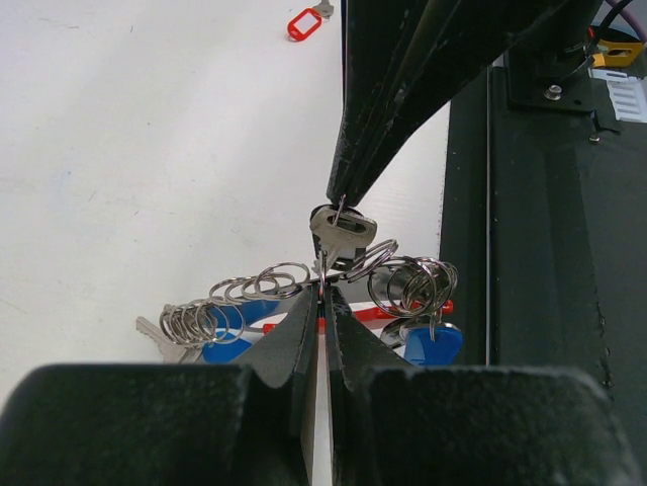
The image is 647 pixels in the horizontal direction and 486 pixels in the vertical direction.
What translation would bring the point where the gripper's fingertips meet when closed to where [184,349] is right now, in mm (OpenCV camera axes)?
(-83, 43, 86)

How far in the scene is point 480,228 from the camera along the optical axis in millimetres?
290

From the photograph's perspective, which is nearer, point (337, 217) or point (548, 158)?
point (337, 217)

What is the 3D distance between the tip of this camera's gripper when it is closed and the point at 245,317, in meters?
0.043

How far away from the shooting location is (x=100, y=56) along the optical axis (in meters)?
0.404

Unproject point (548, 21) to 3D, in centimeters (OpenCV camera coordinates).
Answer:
(19.5, -19.8, 34.2)

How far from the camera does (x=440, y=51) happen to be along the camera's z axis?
0.086 m

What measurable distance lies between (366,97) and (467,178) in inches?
9.34

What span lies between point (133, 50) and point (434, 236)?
0.362 meters

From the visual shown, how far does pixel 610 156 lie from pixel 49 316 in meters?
0.425

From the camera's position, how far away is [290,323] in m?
0.106

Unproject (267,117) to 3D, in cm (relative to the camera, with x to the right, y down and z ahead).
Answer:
(-5.1, -11.6, 34.9)

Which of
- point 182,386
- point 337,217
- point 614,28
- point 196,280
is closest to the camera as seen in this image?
point 182,386

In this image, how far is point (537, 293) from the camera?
255 mm

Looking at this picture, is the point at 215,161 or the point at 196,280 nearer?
the point at 196,280

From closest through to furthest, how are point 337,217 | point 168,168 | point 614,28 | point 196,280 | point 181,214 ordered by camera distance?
point 337,217 → point 196,280 → point 181,214 → point 168,168 → point 614,28

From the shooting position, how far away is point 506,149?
321 millimetres

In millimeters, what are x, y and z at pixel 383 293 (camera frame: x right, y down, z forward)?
(21, 16, 144)

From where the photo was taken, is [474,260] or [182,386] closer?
[182,386]

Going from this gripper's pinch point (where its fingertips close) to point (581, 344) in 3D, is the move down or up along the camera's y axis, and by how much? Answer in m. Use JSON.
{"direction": "down", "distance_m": 0.040}

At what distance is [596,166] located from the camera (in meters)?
0.305

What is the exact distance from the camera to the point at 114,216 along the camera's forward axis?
29.7 cm

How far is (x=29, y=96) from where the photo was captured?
374 millimetres

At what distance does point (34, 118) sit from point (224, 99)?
173 mm

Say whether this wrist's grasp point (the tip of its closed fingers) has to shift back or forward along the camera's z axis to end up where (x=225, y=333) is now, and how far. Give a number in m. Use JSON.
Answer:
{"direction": "forward", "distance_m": 0.032}

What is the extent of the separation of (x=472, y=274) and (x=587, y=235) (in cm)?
8.7

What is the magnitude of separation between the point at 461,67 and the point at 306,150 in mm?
247
